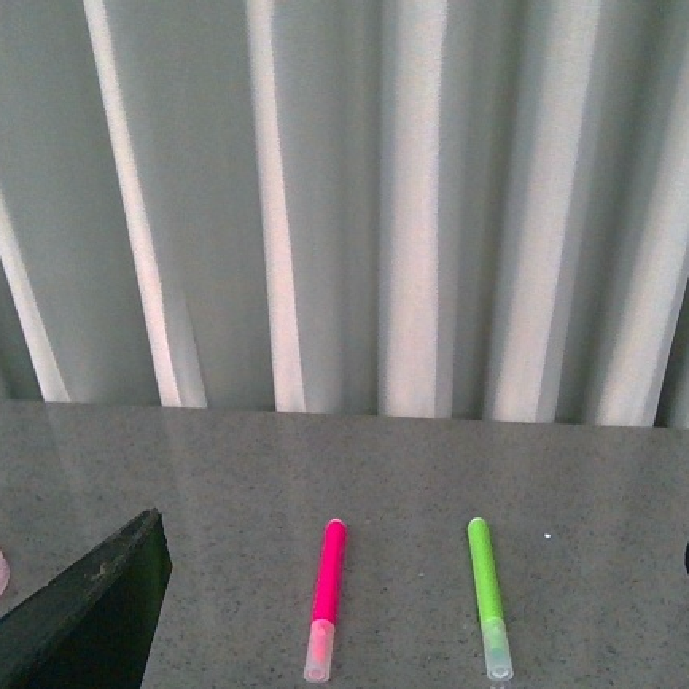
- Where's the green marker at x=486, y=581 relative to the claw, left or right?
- right
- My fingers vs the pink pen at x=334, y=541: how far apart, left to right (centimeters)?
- left 3.2 cm
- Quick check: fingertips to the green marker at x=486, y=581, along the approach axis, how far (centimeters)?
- 23.7 cm
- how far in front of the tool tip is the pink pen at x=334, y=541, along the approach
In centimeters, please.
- 27.6 cm
